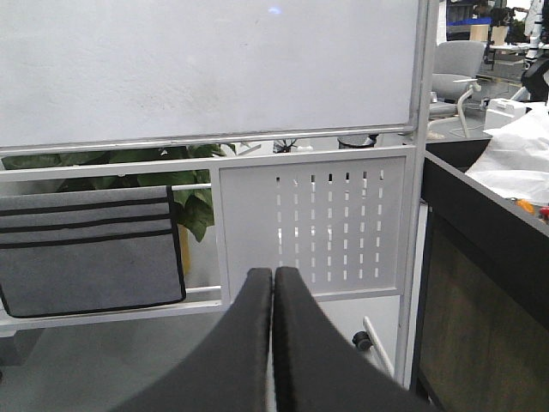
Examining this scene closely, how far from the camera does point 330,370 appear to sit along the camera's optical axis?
0.070 m

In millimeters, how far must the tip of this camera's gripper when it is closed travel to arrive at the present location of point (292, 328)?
36

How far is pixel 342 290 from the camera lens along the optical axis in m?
1.060

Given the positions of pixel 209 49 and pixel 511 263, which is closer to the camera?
pixel 511 263

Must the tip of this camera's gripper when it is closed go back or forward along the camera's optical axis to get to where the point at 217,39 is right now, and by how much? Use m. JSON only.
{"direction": "forward", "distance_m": 0.684}

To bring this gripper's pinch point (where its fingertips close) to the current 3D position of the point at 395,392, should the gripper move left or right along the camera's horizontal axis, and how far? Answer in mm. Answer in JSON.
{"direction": "right", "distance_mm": 18}

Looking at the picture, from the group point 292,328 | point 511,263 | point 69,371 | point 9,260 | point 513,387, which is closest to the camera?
point 292,328

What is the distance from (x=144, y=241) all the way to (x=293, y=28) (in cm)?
55.0

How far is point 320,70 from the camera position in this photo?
2.781 ft

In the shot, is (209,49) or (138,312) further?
(138,312)

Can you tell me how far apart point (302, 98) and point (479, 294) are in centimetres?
53.3

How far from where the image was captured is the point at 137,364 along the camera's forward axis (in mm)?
1450

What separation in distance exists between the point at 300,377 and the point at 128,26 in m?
0.837

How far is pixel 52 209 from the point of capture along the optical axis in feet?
2.916

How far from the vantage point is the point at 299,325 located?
85 mm

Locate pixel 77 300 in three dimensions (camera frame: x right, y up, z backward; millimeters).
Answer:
(-451, -238, -963)

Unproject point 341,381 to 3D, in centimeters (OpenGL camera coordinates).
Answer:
(1.0, -2.9, -6.6)

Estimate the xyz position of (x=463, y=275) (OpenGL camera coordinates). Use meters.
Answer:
(0.399, -0.169, -0.906)

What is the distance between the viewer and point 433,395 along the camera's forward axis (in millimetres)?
1104

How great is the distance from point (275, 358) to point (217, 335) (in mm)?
27

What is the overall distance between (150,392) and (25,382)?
5.475ft

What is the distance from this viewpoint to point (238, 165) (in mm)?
901

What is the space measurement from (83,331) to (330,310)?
962mm

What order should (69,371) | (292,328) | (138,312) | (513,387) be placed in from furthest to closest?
(69,371), (138,312), (513,387), (292,328)

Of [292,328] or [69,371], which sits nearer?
[292,328]

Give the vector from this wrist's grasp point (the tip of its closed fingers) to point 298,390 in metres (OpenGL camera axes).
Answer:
(0.003, 0.001, 0.057)

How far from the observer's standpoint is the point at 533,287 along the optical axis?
0.625 meters
